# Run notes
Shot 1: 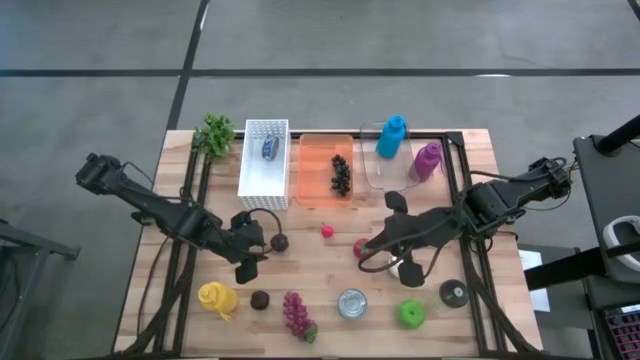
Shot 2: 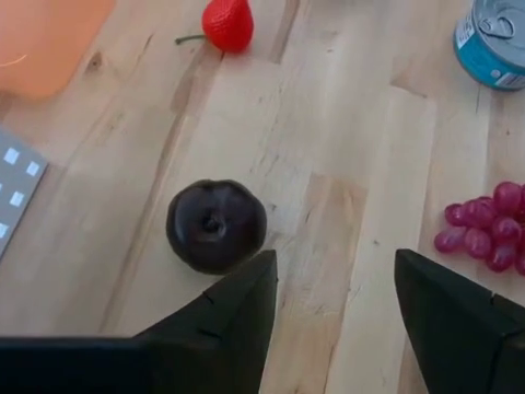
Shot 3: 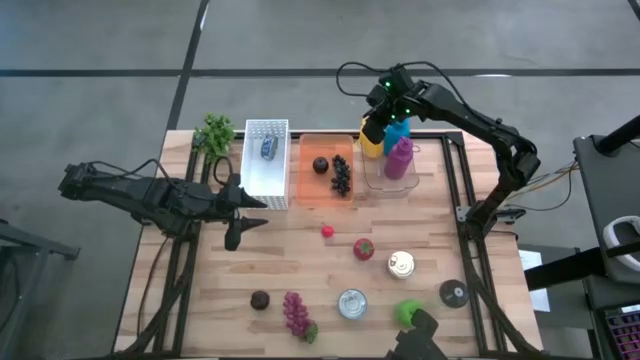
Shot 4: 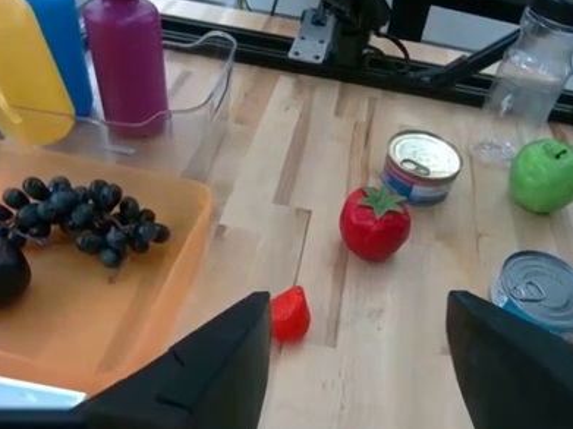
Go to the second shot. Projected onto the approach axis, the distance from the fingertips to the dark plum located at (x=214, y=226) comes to 0.074 m.
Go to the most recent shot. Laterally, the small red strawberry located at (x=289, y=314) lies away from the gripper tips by 0.034 m to the left.
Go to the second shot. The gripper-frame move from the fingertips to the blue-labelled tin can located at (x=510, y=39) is 0.152 m to the right, 0.080 m up and 0.213 m forward.
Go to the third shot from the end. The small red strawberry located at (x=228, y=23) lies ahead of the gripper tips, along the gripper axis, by 0.178 m.
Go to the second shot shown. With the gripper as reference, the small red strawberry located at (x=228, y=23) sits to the left.
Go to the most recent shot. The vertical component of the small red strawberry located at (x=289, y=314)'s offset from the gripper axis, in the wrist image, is 0.135 m down.
